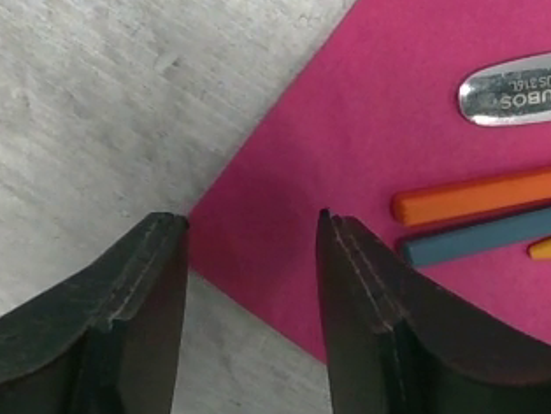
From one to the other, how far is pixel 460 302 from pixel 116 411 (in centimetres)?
4.7

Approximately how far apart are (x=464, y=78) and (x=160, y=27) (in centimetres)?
7.0

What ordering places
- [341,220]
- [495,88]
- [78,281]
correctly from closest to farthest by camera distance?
[78,281] < [341,220] < [495,88]

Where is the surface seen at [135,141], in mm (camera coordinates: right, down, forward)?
(-31, -15, 151)

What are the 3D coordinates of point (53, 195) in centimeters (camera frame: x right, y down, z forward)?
(-4.9, -0.3, 15.2)

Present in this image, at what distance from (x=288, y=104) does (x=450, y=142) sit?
3.9cm

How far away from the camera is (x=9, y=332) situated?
0.270 feet

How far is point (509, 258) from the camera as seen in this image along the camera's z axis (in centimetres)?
17.1

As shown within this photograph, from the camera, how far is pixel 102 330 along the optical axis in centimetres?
8.4

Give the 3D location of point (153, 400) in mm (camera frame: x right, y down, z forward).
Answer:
(-19, 30, 112)

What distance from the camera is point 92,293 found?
96 millimetres

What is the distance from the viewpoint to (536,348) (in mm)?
78

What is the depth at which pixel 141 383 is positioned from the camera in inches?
3.94

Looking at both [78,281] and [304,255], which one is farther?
[304,255]

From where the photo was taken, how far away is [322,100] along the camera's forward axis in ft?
0.506

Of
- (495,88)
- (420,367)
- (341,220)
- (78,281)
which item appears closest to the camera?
(420,367)

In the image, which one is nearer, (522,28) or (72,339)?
(72,339)

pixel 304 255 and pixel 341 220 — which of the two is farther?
pixel 304 255

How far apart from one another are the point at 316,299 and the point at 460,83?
60mm

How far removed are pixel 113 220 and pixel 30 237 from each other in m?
0.019

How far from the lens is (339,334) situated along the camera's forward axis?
124mm

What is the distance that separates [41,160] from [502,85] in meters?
0.105

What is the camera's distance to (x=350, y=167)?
0.523ft
